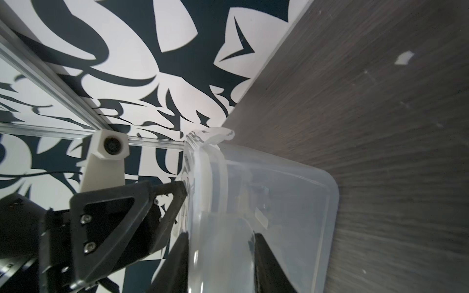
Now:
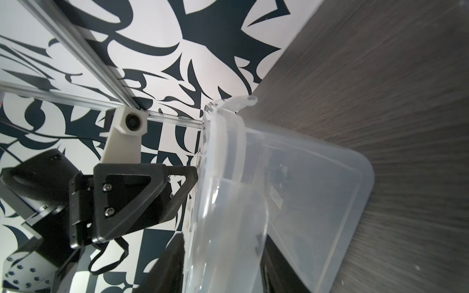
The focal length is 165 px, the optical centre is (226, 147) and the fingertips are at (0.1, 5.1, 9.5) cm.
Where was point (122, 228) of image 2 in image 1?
[106, 264]
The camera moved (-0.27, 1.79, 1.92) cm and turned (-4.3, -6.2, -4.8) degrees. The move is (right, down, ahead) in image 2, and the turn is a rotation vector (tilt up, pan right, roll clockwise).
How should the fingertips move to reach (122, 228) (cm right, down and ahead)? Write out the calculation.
In image 1: (106, 264)
Lens distortion: small, but non-square pixels can throw off triangulation
Depth by eye ≈ 14.0 cm
Right of the camera ≈ -8.8 cm
Down from the camera ≈ 6.4 cm
From the fingertips = (right, down, depth) - fingertips = (-8.8, 6.4, 14.0) - (0.1, 5.1, 9.5) = (-8.9, 1.3, 4.5) cm
Between the fingers? no
